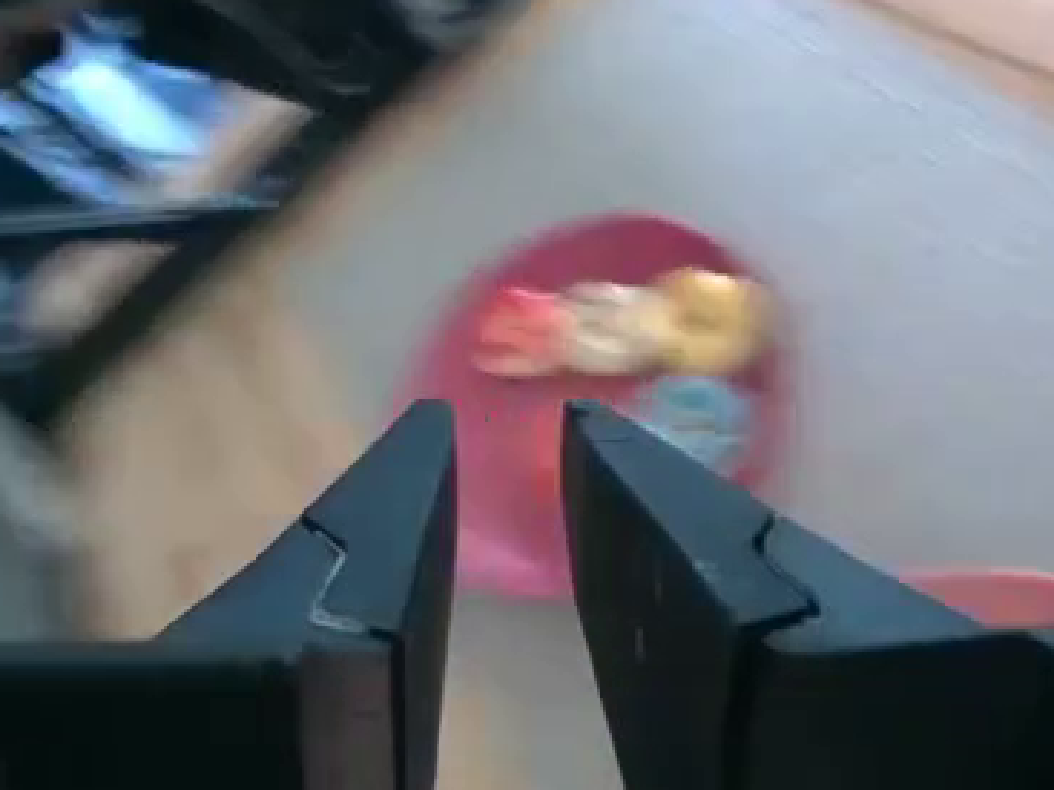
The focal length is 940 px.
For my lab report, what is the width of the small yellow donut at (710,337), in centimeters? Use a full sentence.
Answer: A gripper closing on the small yellow donut at (710,337) needs an opening of about 4.4cm.
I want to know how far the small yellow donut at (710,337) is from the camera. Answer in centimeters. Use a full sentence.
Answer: From the viewpoint of this photo, the small yellow donut at (710,337) is 41.7cm away.
